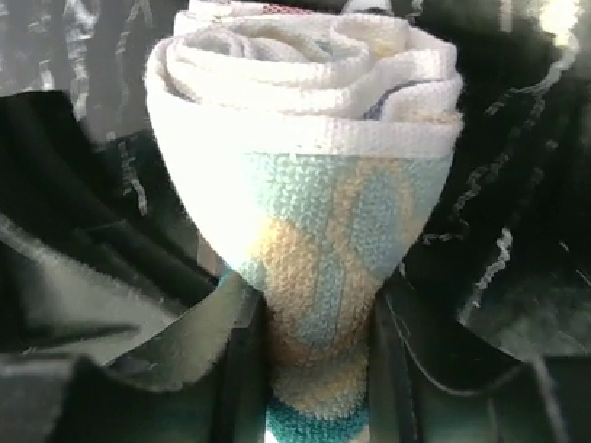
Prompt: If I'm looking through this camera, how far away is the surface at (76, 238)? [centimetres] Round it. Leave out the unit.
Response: 17

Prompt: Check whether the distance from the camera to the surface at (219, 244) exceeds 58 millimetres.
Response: Yes.

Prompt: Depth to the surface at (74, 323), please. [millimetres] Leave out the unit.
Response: 168

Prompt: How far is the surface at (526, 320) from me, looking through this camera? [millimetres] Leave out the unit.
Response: 137

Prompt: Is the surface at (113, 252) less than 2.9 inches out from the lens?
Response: No.

